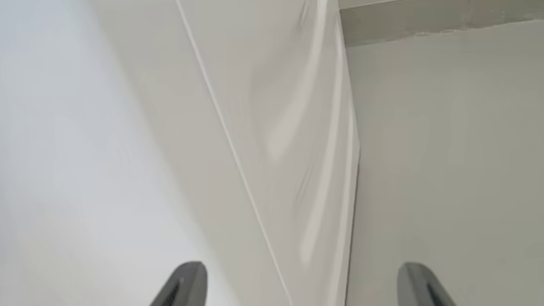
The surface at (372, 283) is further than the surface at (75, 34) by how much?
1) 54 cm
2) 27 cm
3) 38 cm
3) 38 cm
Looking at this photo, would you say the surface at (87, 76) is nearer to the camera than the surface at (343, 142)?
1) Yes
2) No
1) Yes
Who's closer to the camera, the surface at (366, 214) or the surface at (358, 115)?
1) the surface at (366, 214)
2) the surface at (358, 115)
1) the surface at (366, 214)
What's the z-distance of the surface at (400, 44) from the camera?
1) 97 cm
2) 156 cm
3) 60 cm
1) 97 cm
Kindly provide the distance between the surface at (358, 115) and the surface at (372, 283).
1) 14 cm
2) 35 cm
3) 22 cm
2) 35 cm
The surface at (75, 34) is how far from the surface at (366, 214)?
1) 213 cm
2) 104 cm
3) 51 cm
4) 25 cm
3) 51 cm
